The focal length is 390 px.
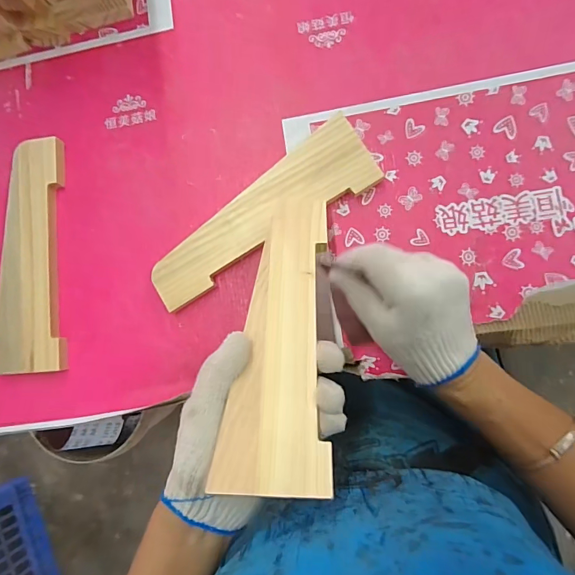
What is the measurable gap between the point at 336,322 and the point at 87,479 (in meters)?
1.10

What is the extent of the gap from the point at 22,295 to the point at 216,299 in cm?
19.9

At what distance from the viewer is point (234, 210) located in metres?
0.39

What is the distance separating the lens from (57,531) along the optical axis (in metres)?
1.13

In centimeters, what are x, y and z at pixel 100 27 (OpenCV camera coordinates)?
(-20.4, -28.3, 42.4)

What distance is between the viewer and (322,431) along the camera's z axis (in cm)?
26.8

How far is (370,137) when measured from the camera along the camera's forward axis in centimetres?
39.2

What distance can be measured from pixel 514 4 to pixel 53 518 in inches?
59.76

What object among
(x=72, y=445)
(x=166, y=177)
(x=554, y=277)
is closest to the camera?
(x=554, y=277)

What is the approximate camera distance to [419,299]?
29.3cm

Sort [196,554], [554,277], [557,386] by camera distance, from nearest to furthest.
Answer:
[196,554] < [554,277] < [557,386]

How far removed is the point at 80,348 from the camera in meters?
0.41

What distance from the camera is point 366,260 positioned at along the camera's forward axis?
12.06 inches

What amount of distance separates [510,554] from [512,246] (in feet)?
0.89

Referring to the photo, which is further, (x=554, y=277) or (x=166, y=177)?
(x=166, y=177)

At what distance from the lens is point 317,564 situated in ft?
0.68

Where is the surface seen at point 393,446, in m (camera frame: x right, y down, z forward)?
(0.102, 0.153, 0.381)

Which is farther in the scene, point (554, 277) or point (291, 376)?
point (554, 277)

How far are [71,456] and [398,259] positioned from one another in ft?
2.93

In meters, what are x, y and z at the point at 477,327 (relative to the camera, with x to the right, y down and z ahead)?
(0.180, 0.039, 0.378)

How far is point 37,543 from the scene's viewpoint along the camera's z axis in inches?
44.98

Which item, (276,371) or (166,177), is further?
(166,177)

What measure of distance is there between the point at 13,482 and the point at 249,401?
1.30m
